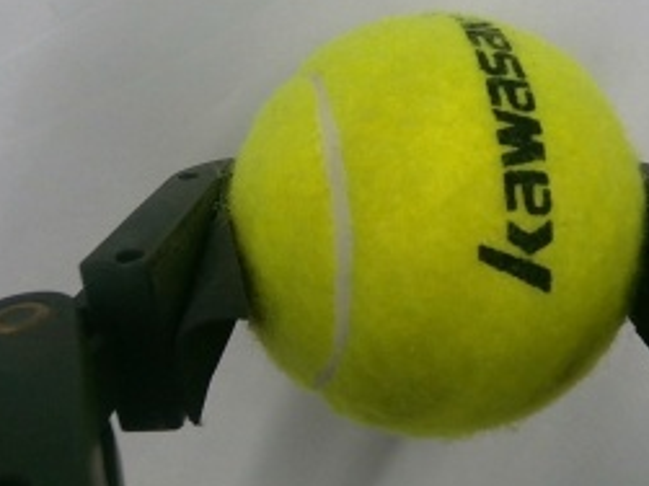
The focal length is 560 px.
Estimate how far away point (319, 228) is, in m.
0.060
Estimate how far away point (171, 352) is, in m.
0.071
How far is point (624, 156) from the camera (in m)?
0.070
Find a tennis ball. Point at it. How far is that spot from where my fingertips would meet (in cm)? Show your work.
Where the fingertips would meet: at (425, 208), depth: about 10.8 cm
Tennis ball: at (435, 187), depth: about 5.7 cm
Forward = object depth - fingertip depth = 5.7 - 10.8 = -5.1 cm
Right of the fingertips: about -0.1 cm
Down from the fingertips: about 0.0 cm
Straight-line distance = sqrt(forward^2 + right^2 + down^2) = sqrt((-5.1)^2 + (-0.1)^2 + 0.0^2) = 5.1 cm
